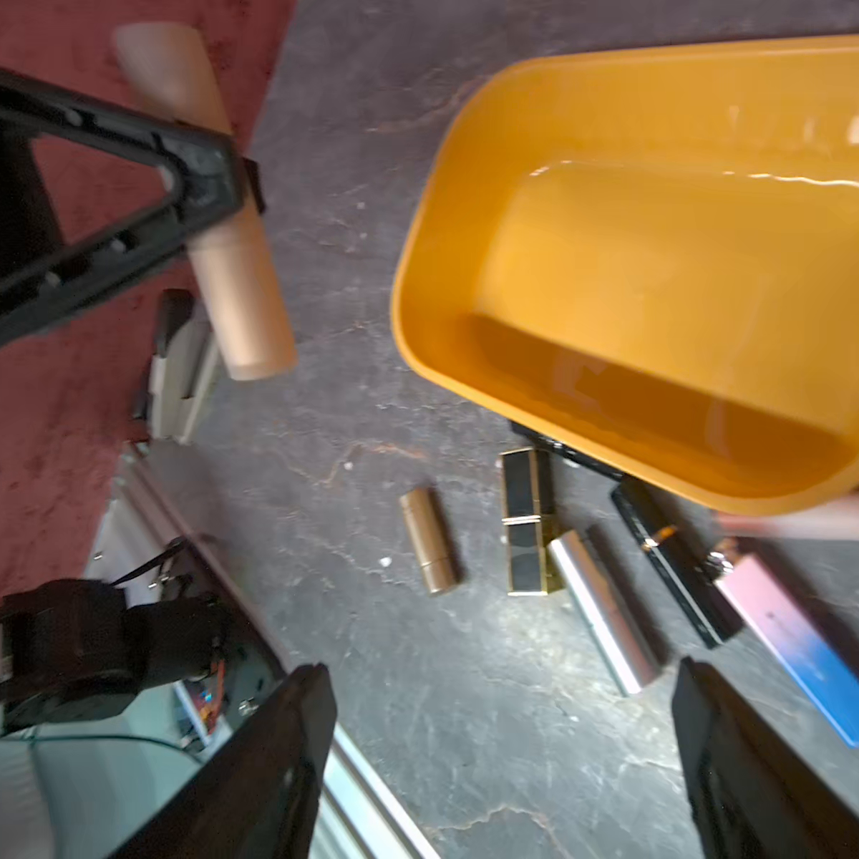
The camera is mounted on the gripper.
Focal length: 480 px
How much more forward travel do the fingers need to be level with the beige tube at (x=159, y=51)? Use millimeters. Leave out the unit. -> 77
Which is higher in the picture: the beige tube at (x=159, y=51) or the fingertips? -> the beige tube at (x=159, y=51)
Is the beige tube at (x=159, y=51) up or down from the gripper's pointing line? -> up
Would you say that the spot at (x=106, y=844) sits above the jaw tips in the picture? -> no
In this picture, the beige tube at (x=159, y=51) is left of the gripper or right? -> left
